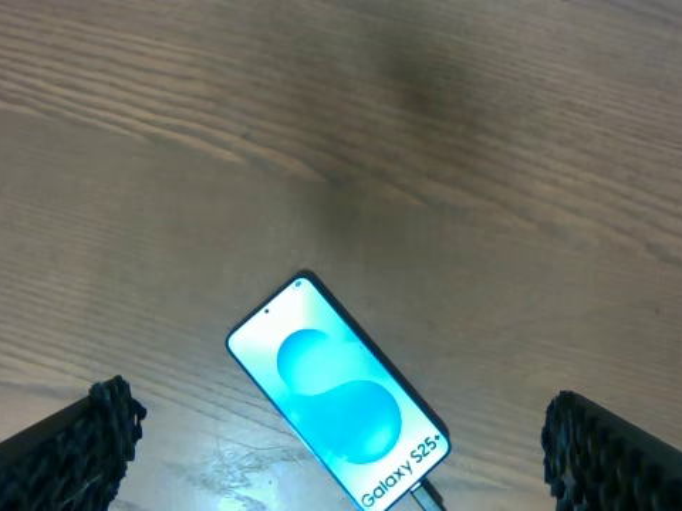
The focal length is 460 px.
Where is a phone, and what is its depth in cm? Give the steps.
Location: (360, 418)
Opposite edges: (263, 303), (416, 483)
Size in pixels = √((416 − 263)² + (483 − 303)²) = 236 px
Real size ≈ 15.7 cm
Distance from the camera = focal length × real size ÷ size in pixels = 460 × 15.7 ÷ 236 = 30.6 cm
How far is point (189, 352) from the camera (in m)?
0.32
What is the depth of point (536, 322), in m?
0.33
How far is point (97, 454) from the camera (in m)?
0.09
